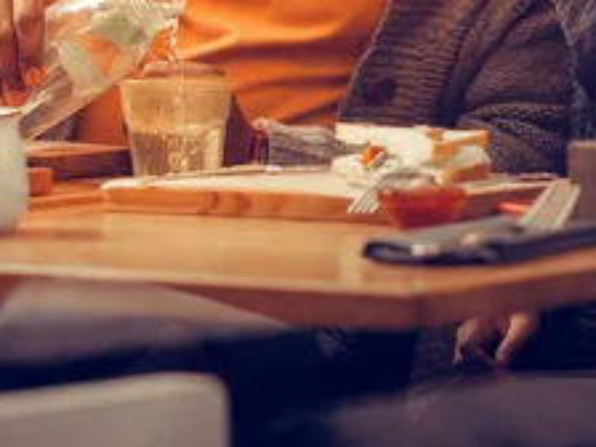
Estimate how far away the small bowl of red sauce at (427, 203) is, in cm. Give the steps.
Edge pixels: (380, 206), (467, 195)
True span ≈ 5.5 cm
Span in the image = √((467 - 380)² + (206 - 195)²) = 88 px
Focal length ≈ 3520 px
Distance from the camera = focal length · true span / span in the image = 3520 · 5.5 / 88 = 220.0 cm
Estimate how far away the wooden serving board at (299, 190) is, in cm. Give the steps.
Edge pixels: (100, 187), (530, 201)
True span ≈ 28.0 cm
Span in the image = √((530 - 100)² + (201 - 187)²) = 430 px
Distance from the camera = focal length · true span / span in the image = 3520 · 28.0 / 430 = 229.2 cm
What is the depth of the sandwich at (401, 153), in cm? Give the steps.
Edge pixels: (334, 160), (490, 171)
True span ≈ 10.4 cm
Span in the image = √((490 - 334)² + (171 - 160)²) = 156 px
Distance from the camera = focal length · true span / span in the image = 3520 · 10.4 / 156 = 234.7 cm
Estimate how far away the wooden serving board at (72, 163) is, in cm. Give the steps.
Edge pixels: (27, 159), (130, 162)
True span ≈ 7.2 cm
Span in the image = √((130 - 27)² + (162 - 159)²) = 103 px
Distance from the camera = focal length · true span / span in the image = 3520 · 7.2 / 103 = 246.1 cm
